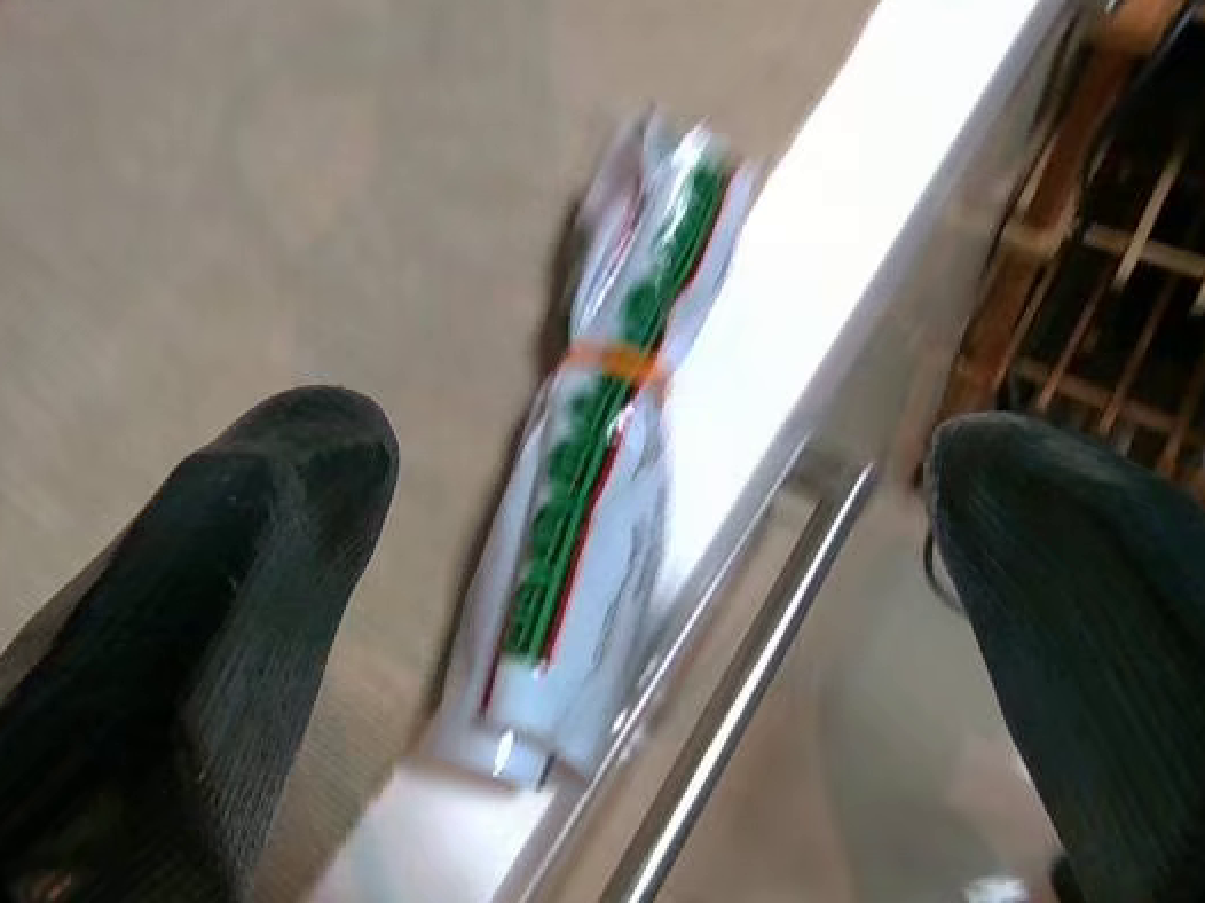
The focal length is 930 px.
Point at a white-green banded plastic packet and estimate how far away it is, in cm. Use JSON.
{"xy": [548, 656], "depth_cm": 19.2}
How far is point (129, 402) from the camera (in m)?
0.251
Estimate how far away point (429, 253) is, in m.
0.264
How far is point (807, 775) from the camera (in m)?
0.842
